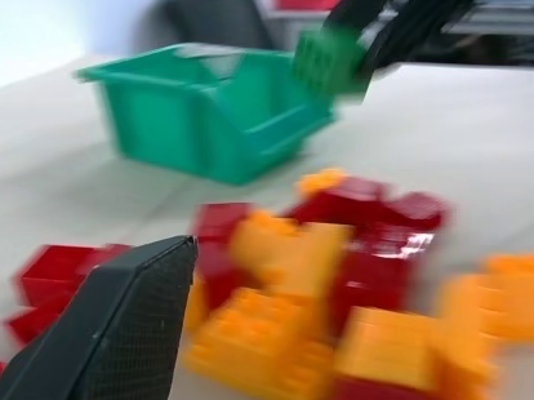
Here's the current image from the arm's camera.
**Question:** Is the arm more likely to bump nearby things while moving the teal plastic bin at [225, 125] than while moving the green block at [328, 54]?
1. no 2. yes
**Answer:** 2.

**Question:** Could a hand that only just wraps around the green block at [328, 54] manage to wrap around the teal plastic bin at [225, 125]?
1. yes 2. no
**Answer:** 2.

